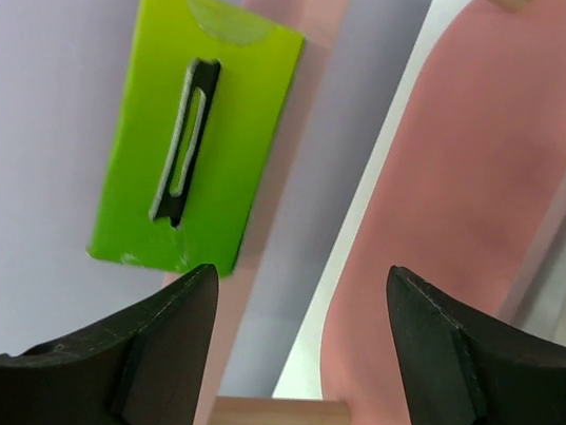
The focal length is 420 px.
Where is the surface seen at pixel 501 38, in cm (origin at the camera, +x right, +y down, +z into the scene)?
(15.1, -12.0, 27.8)

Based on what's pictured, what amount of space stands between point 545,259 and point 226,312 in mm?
192

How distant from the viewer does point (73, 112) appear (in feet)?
1.364

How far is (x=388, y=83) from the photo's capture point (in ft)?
1.605

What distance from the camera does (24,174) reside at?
42.5 cm

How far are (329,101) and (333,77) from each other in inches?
1.07

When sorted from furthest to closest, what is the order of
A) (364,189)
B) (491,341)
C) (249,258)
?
(364,189) → (249,258) → (491,341)

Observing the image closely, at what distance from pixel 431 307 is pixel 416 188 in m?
0.247

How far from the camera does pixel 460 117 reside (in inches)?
11.79

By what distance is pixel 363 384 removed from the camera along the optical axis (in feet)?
1.111

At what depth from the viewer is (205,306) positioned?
0.445 ft

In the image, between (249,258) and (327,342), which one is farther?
(327,342)

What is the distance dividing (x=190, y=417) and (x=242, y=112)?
96mm

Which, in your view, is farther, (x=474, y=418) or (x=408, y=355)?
(x=408, y=355)

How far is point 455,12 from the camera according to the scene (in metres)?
0.374

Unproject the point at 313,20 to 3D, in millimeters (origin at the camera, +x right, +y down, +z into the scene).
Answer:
(12, -72, 156)

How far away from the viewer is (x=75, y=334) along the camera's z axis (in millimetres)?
88

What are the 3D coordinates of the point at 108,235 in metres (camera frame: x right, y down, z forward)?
(-0.059, 0.008, 0.144)

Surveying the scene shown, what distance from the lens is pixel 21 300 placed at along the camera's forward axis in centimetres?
47.1

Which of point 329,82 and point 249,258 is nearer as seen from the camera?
point 249,258

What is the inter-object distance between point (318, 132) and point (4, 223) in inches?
13.76

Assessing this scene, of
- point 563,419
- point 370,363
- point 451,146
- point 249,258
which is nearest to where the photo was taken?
point 563,419

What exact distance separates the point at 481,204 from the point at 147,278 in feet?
1.262
